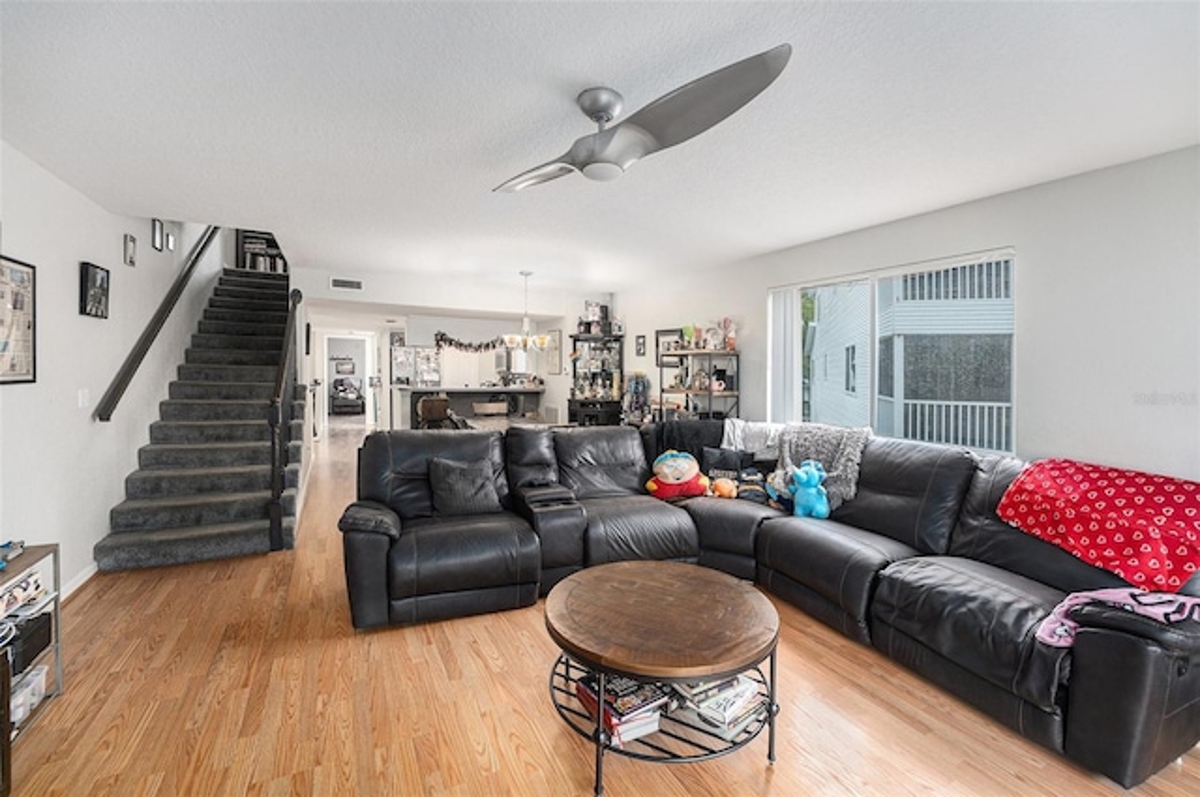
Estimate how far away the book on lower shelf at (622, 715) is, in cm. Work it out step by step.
Edges: (576, 697), (669, 697)
Physical span ≈ 31.8 cm
Span in the image = 669 - 576 = 93 px
Focal length ≈ 550 px
Distance from the camera = focal length · physical span / span in the image = 550 · 31.8 / 93 = 188.1 cm
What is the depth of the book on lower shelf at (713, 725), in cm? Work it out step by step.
Edges: (668, 715), (765, 705)
Physical span ≈ 34.0 cm
Span in the image = √((765 - 668)² + (715 - 705)²) = 98 px
Distance from the camera = focal length · physical span / span in the image = 550 · 34.0 / 98 = 190.8 cm
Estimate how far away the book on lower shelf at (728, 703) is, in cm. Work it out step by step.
Edges: (702, 717), (756, 682)
Physical span ≈ 22.1 cm
Span in the image = √((756 - 702)² + (717 - 682)²) = 64 px
Distance from the camera = focal length · physical span / span in the image = 550 · 22.1 / 64 = 189.9 cm
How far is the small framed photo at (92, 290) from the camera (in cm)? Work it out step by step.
Edges: (95, 264), (93, 318)
Physical span ≈ 34.2 cm
Span in the image = √((95 - 93)² + (318 - 264)²) = 54 px
Distance from the camera = focal length · physical span / span in the image = 550 · 34.2 / 54 = 348.3 cm
